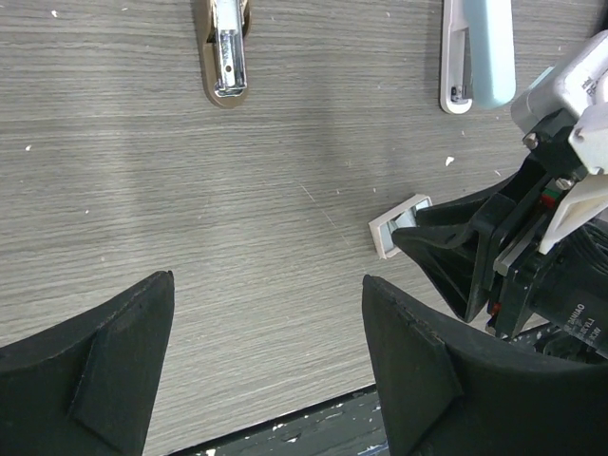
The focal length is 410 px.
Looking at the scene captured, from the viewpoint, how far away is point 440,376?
8.1 centimetres

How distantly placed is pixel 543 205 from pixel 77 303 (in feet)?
0.838

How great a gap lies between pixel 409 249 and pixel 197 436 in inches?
8.04

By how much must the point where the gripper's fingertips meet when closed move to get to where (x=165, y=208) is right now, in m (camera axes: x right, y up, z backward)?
(-0.074, 0.031, -0.105)

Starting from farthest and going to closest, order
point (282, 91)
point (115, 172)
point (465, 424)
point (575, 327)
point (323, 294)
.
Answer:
point (323, 294) → point (282, 91) → point (115, 172) → point (575, 327) → point (465, 424)

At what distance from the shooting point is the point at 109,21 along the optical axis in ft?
0.725

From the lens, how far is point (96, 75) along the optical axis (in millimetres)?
222

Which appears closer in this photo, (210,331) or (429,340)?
(429,340)

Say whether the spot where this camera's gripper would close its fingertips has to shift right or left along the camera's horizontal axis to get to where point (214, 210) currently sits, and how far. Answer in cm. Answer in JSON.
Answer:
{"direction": "left", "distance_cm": 4.6}

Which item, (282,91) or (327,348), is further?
(327,348)

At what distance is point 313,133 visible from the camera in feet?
0.971

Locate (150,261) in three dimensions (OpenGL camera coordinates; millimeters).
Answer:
(-98, -22, -254)

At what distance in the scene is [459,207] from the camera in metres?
0.269

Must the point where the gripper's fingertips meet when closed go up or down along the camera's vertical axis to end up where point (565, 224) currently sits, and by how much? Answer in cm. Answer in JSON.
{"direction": "up", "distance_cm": 2.0}

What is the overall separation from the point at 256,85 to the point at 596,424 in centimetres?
25.8

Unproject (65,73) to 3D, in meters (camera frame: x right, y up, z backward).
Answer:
(-0.131, 0.085, -0.214)

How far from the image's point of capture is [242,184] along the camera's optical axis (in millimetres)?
276

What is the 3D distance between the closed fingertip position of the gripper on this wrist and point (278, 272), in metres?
0.153

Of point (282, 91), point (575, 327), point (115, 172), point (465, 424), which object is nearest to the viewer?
point (465, 424)

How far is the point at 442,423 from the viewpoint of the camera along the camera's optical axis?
3.17 inches

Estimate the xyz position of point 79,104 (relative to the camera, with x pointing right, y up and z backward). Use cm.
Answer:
(-12.6, 6.9, -22.0)

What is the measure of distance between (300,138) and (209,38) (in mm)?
89

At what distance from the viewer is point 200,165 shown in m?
0.260

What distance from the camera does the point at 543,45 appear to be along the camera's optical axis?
1.311 feet

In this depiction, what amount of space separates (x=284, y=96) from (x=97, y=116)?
12.1 centimetres

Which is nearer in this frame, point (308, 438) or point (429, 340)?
point (429, 340)
